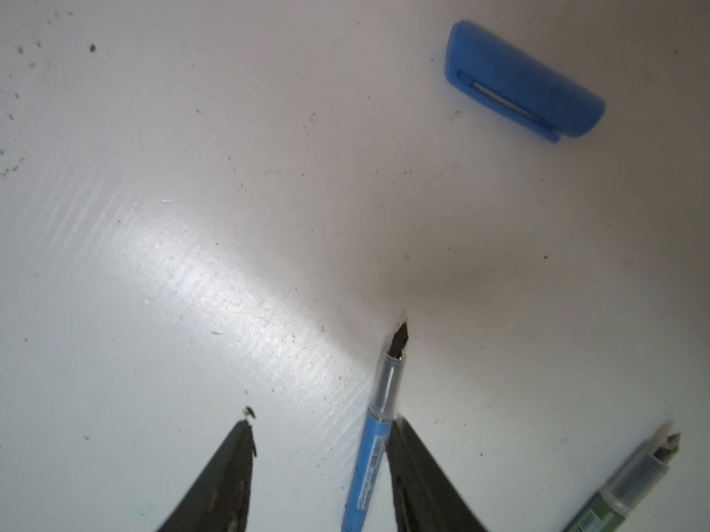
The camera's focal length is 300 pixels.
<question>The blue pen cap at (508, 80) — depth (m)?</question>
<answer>The camera is 0.105 m from the blue pen cap at (508, 80).</answer>
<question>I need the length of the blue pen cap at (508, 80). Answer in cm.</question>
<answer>5.7 cm, roughly.</answer>
